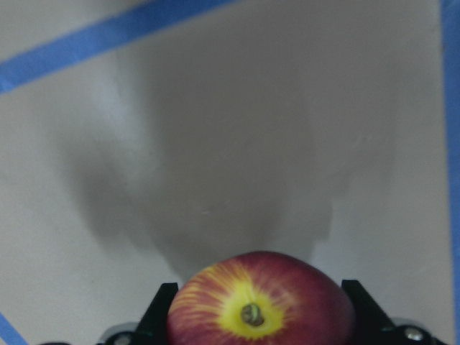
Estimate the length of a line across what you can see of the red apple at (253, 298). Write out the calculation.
Real size: about 6.6 cm
Edges: (175, 298), (347, 298)
Size in pixels = 347 - 175 = 172 px
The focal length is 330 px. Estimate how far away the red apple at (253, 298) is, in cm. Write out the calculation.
Distance from the camera = focal length * real size / size in pixels = 330 * 6.6 / 172 = 12.7 cm
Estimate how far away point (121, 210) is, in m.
0.173
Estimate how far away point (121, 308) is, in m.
0.196
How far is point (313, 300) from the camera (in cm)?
11.9
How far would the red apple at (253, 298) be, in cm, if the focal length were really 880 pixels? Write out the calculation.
Distance from the camera = focal length * real size / size in pixels = 880 * 6.6 / 172 = 33.8 cm
